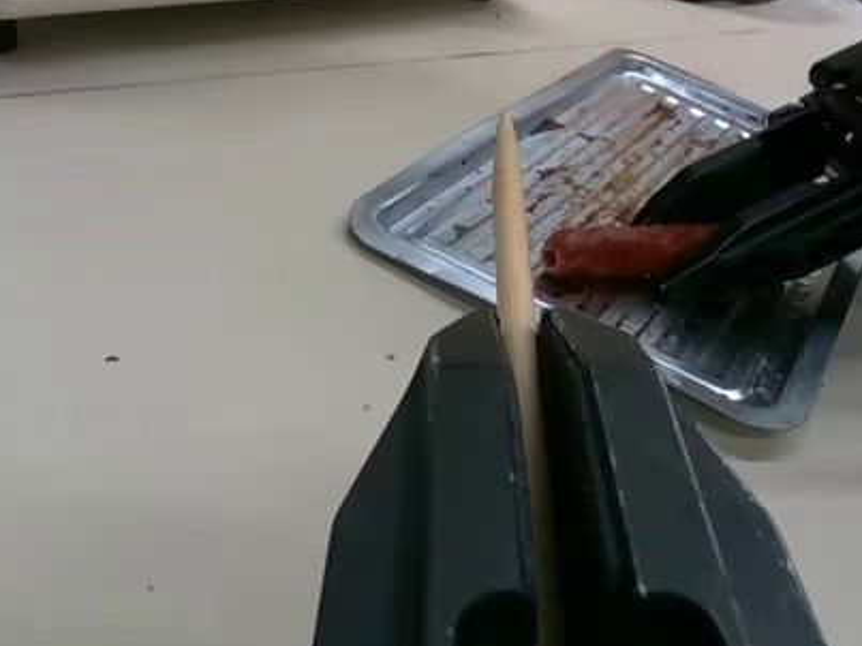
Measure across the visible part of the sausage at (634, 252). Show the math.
Real size: about 4.7 cm
Opposite edges: (544, 252), (700, 252)
Size in pixels = 700 - 544 = 156 px
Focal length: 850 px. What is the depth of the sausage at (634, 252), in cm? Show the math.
Distance = focal length * real size / size in pixels = 850 * 4.7 / 156 = 25.6 cm
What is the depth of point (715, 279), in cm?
24.8
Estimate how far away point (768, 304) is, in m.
0.261
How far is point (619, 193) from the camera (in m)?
0.310
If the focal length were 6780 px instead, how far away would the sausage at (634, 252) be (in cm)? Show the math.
Distance = focal length * real size / size in pixels = 6780 * 4.7 / 156 = 204.3 cm
